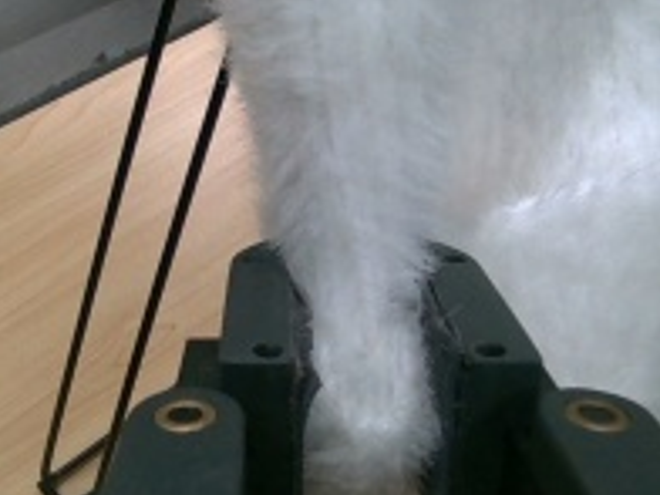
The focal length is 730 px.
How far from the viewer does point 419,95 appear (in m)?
0.086

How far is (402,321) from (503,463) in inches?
0.81

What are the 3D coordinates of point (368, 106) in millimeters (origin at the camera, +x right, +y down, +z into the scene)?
(4, -16, 82)

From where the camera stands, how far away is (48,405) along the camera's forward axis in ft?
0.958

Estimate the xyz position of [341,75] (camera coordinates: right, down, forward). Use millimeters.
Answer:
(1, -18, 79)

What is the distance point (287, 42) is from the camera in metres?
0.077

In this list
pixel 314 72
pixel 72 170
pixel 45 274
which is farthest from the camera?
pixel 72 170

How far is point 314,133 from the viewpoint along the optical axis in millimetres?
81

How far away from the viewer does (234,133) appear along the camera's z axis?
0.418 meters

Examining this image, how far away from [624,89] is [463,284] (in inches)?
1.77

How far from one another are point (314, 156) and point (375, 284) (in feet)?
0.058

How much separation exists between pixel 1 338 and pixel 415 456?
0.277 metres

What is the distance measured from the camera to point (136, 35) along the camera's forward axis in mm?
1565

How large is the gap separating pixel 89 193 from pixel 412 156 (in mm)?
323

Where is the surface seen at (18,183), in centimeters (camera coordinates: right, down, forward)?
(-16.9, -3.5, 38.4)

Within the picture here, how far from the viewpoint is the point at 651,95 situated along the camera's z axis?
0.115 metres

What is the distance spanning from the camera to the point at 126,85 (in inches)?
17.60

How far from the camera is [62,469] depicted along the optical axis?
0.270m

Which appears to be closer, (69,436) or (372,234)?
(372,234)

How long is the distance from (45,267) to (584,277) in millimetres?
285

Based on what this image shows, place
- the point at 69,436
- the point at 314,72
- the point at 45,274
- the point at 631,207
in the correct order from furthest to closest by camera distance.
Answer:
the point at 45,274 → the point at 69,436 → the point at 631,207 → the point at 314,72

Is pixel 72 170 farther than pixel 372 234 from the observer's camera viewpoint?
Yes
